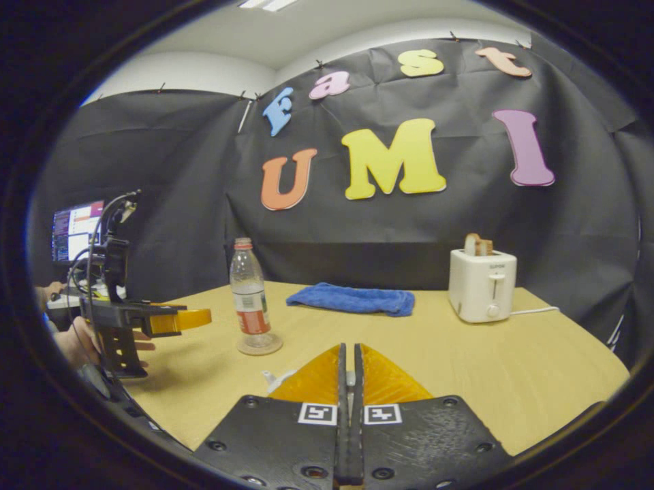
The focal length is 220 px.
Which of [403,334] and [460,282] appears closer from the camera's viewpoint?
[403,334]

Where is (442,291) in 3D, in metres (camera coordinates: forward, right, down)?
(0.616, 0.370, 0.172)

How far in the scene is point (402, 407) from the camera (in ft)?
0.19

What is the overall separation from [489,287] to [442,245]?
0.26 metres

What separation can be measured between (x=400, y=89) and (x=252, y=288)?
91.4cm

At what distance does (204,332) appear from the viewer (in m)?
0.41

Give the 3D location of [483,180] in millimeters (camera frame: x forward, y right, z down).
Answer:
(481, 442, -221)

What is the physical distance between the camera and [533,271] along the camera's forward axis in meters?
0.43

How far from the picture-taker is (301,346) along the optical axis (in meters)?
0.37

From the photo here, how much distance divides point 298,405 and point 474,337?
1.341 ft

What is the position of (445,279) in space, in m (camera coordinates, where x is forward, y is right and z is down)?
(0.600, 0.367, 0.122)

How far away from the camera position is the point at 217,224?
3.572 ft

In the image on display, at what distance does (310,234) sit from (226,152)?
0.87m

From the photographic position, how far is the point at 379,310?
0.52m

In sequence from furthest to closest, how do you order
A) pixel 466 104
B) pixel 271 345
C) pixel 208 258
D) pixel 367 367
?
1. pixel 208 258
2. pixel 466 104
3. pixel 271 345
4. pixel 367 367

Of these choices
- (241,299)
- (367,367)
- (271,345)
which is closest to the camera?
(367,367)

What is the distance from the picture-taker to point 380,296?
1.953 ft

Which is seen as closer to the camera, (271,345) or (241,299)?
(241,299)

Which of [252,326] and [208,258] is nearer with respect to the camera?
[252,326]

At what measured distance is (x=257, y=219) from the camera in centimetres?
98.4

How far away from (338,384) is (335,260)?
69.8 cm

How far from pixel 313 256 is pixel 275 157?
0.58 m

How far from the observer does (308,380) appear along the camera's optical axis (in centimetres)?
9.1
